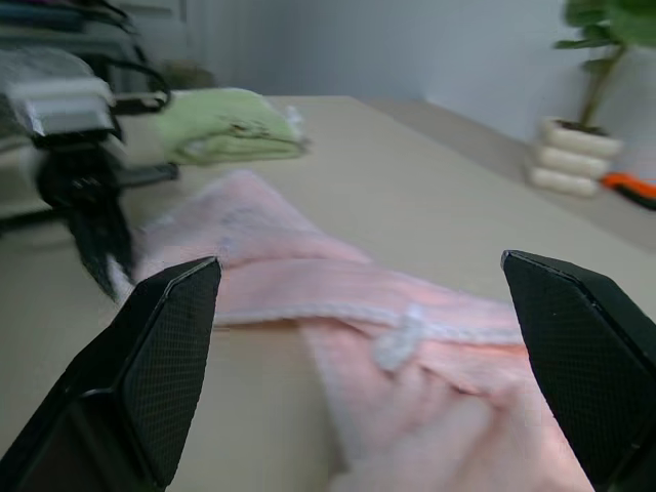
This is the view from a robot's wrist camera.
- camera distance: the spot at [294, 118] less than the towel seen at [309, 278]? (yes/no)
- no
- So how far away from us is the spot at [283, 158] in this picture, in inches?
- 19.1 in, roughly.
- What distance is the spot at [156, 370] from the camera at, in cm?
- Looks like 6.5 cm.
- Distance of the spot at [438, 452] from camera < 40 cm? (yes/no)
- yes
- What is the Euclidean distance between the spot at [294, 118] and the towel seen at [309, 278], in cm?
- Best guess: 29.5 cm.
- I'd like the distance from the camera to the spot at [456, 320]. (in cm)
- The depth is 22.7 cm.
